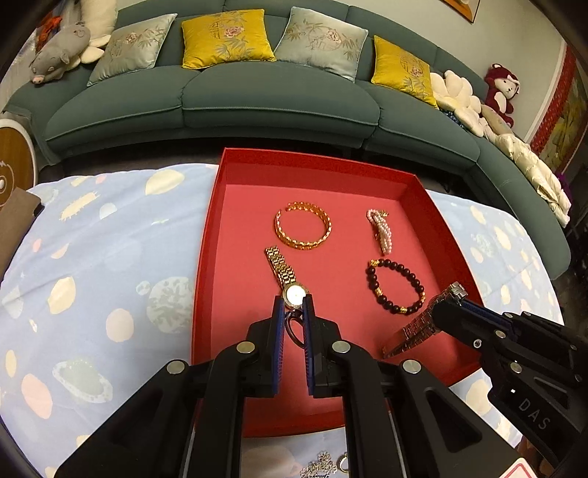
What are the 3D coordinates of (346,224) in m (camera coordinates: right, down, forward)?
(0.056, -0.025, 0.244)

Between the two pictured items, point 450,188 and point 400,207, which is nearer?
point 400,207

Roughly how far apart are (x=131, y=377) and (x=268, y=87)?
2.572 ft

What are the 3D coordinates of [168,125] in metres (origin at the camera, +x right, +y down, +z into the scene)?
(-0.428, -0.408, 0.601)

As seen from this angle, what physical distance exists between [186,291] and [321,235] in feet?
0.446

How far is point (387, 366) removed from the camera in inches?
2.57

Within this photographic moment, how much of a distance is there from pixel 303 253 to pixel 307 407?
13.2cm

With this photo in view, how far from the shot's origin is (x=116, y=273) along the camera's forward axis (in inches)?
6.20

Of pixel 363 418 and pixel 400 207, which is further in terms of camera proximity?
pixel 400 207

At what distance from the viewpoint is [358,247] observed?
228 mm

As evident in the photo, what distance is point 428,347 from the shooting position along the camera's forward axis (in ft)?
0.567

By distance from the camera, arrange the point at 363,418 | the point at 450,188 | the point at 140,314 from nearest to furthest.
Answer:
the point at 363,418 → the point at 140,314 → the point at 450,188

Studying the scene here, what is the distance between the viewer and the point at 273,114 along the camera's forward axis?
636mm

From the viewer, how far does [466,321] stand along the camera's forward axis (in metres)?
0.092

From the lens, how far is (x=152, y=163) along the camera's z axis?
811 millimetres

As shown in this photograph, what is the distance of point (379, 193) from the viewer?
27.9 cm

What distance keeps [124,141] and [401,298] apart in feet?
3.078

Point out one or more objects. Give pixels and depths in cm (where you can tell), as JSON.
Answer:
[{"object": "band", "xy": [418, 327]}, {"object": "small dark hoop", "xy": [294, 328]}, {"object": "green sofa", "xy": [278, 103], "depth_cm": 61.6}, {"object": "red tray", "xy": [206, 258]}, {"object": "gold watch", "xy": [285, 273], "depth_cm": 18.2}, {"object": "gold bangle", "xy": [304, 226]}]
